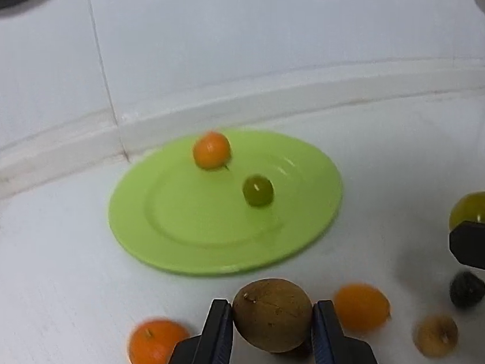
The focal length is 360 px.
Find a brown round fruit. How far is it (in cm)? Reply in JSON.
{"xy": [272, 314], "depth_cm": 11.0}
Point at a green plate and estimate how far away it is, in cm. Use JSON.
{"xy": [183, 233], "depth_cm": 29.7}
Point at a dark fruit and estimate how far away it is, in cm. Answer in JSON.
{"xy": [466, 289], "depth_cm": 21.6}
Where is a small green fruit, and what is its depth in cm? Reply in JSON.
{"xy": [258, 190], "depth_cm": 30.9}
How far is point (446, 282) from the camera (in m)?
0.247
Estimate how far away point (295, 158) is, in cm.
36.3
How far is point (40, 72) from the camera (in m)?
0.326
